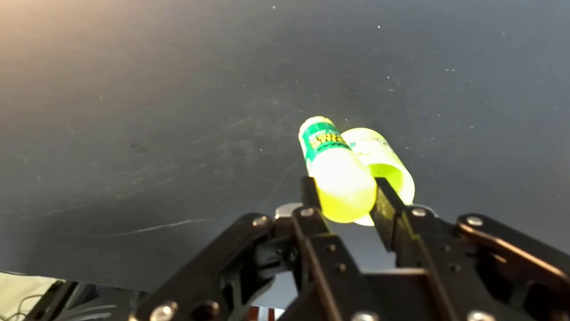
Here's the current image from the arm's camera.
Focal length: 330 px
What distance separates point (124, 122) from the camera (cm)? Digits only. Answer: 42.9
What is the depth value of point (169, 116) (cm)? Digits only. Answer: 42.5
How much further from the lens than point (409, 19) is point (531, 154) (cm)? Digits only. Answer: 7.7
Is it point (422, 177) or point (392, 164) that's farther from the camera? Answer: point (422, 177)
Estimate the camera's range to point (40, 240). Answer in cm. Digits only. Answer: 52.2
